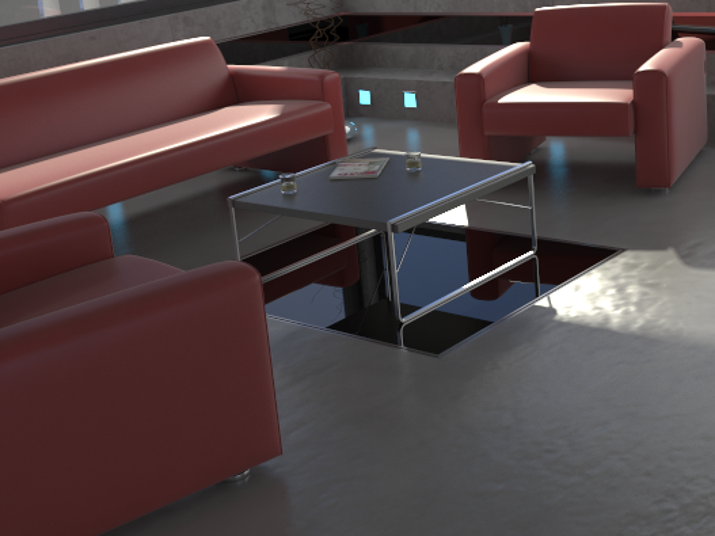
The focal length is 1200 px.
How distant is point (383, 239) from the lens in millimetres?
6017

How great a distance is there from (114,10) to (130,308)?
16.1 feet

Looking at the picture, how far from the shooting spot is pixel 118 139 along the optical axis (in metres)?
6.52

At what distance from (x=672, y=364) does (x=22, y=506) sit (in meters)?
2.28

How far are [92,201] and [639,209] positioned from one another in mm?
2715

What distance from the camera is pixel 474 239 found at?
5.88m

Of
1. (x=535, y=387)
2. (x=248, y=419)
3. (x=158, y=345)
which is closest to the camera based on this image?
(x=158, y=345)

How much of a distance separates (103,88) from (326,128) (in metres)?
1.29

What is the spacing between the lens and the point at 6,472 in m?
3.21

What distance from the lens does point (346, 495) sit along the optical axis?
11.9 ft

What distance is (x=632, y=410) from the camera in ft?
13.0

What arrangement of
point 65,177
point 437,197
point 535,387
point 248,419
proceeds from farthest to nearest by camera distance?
point 65,177
point 437,197
point 535,387
point 248,419

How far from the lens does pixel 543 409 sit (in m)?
4.04

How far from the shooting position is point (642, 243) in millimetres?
5576

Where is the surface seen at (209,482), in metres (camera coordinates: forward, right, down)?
(3.64, -0.44, 0.64)

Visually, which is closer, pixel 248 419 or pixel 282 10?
pixel 248 419

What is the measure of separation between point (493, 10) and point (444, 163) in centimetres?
315

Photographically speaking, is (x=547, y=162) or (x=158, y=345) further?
(x=547, y=162)

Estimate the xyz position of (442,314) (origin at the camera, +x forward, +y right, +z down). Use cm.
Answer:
(496, 35, 19)

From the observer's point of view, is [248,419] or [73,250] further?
[73,250]

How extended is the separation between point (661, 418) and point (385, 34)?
5.76 m

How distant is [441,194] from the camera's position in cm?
511

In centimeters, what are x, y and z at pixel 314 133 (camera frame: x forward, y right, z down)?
(685, -25, -77)
